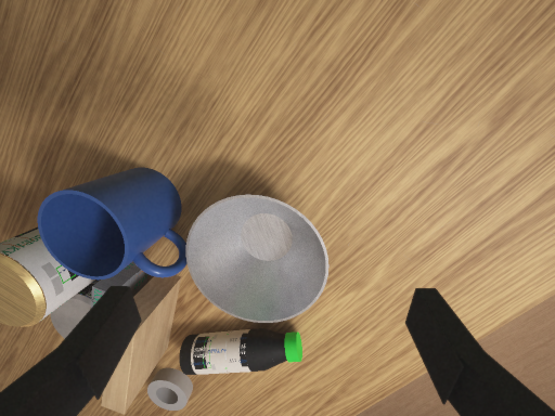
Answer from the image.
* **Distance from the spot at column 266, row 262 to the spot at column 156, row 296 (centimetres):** 12.0
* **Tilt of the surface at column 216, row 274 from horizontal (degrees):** 59
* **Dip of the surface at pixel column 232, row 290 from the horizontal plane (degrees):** 59
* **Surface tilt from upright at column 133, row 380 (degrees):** 1
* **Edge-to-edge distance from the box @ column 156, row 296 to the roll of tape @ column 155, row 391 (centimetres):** 3.9
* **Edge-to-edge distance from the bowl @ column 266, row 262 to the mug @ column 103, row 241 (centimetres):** 0.7
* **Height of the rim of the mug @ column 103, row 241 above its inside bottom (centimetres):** 8.1
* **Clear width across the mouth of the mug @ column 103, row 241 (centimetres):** 7.2
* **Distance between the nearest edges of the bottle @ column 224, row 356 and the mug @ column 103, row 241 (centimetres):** 11.0
